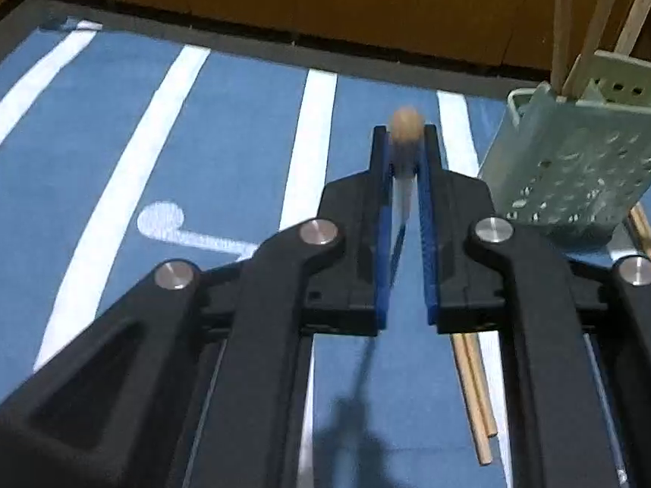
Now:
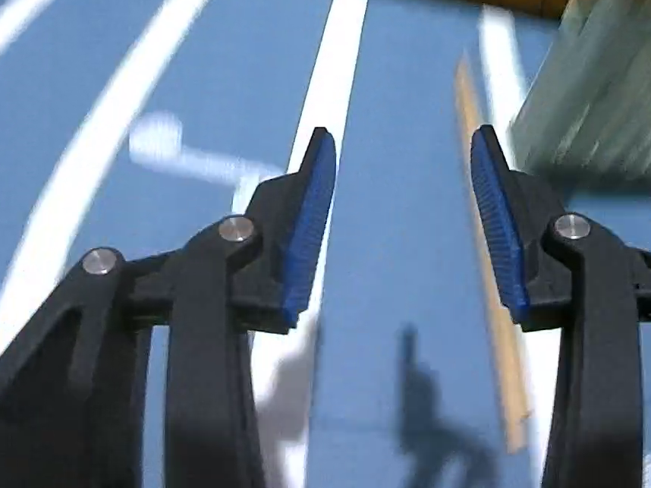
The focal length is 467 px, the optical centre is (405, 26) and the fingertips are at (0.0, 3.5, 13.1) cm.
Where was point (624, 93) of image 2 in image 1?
[565, 160]
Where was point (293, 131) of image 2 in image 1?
[279, 211]
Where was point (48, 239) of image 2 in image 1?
[75, 309]
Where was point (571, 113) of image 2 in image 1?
[521, 179]
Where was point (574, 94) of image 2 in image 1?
[522, 164]
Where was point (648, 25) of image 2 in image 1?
[582, 103]
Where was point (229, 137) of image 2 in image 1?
[223, 220]
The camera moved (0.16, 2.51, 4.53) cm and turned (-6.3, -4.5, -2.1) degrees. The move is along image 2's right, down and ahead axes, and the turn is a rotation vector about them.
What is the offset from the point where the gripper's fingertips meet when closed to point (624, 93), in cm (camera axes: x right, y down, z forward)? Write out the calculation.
Match in image 1: (565, 160)
Lens distortion: too large to triangulate
Depth ≈ 23.7 cm
Right of the camera ≈ 12.1 cm
Down from the camera ≈ 3.7 cm
Offset = (right, down, depth) − fingertips = (12.1, 3.7, 23.7) − (0.0, 3.5, 13.1) = (12.1, 0.2, 10.6) cm
Between the fingers? no
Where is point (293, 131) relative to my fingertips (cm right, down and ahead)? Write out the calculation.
Match in image 1: (279, 211)
Lens distortion: too large to triangulate
Depth ≈ 28.1 cm
Right of the camera ≈ -7.0 cm
Down from the camera ≈ 6.6 cm
Offset = (right, down, depth) − fingertips = (-7.0, 6.6, 28.1) − (0.0, 3.5, 13.1) = (-7.0, 3.1, 15.0) cm
Between the fingers? no
